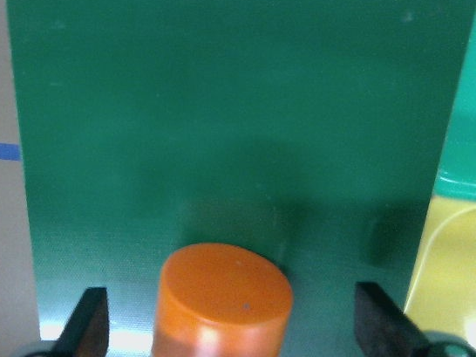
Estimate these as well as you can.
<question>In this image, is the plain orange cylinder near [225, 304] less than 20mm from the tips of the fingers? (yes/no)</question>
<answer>No.</answer>
